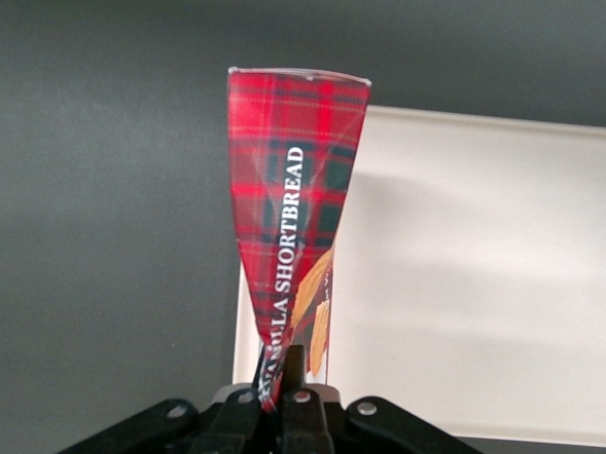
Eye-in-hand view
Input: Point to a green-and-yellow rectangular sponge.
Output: no green-and-yellow rectangular sponge in this image
